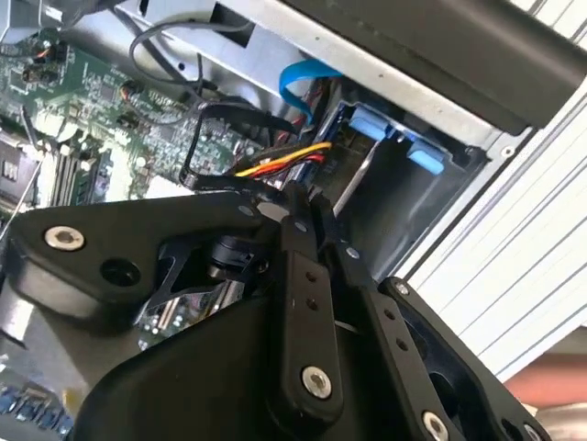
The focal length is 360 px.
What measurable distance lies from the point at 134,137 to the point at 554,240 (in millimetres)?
407

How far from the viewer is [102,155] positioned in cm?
33.3

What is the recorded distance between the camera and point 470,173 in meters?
0.164

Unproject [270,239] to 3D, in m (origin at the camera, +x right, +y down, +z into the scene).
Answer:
(-0.007, 0.006, 0.115)

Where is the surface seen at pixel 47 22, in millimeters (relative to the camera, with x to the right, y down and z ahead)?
(-107, -86, 156)

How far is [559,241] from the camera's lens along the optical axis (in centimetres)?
34.8

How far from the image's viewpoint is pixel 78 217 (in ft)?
0.248

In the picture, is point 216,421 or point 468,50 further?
point 468,50

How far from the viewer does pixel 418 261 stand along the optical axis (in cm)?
18.2

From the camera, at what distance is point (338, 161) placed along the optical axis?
0.175 meters

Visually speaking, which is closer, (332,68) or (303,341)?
(303,341)

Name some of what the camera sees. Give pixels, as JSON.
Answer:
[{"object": "flat blue cable", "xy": [288, 79]}]

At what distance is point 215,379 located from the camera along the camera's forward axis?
0.209ft

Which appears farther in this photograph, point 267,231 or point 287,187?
point 287,187

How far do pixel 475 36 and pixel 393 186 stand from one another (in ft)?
0.434

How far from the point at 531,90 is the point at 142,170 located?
0.300 metres

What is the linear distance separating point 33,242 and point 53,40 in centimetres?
30.5

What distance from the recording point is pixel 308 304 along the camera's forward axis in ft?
0.275
